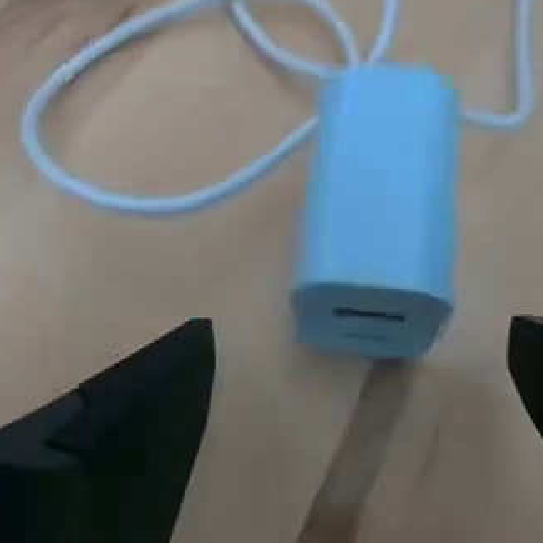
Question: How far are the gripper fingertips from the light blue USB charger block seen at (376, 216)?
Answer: approximately 2.6 cm

